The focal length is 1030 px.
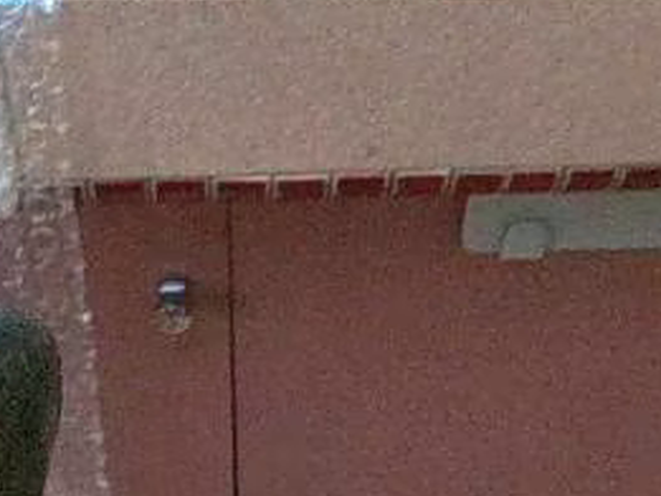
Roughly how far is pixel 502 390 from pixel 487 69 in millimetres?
206

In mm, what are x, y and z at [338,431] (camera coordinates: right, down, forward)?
(3, 88, 481)

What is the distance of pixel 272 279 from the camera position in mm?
419

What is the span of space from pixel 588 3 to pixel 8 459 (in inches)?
10.04

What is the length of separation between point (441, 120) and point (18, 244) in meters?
0.136

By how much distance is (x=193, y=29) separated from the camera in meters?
0.290

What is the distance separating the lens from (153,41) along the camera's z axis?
290 mm

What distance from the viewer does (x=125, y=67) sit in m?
0.293

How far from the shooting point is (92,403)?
1.125ft

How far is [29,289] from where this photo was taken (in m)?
0.315

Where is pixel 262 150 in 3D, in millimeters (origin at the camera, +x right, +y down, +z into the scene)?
(-22, -30, 318)

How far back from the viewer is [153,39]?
290mm

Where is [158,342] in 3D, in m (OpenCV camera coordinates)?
(-0.074, 0.041, 0.433)

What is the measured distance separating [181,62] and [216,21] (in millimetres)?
16

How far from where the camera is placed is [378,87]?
30.9cm

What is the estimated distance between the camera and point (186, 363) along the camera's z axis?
443 mm

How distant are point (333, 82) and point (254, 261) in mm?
124
